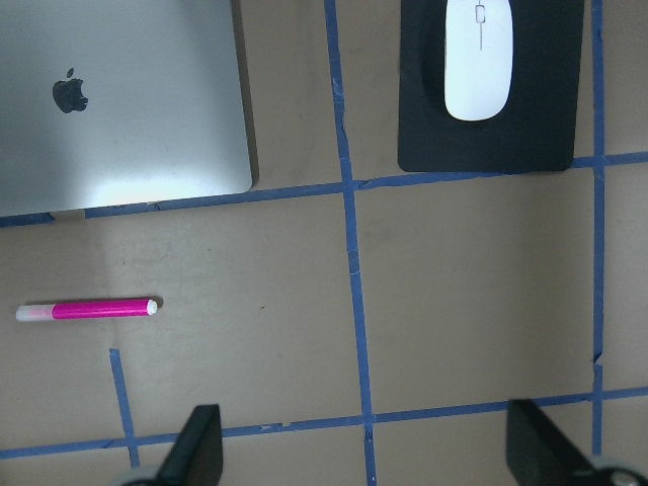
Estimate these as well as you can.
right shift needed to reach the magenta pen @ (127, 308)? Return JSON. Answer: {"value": false}
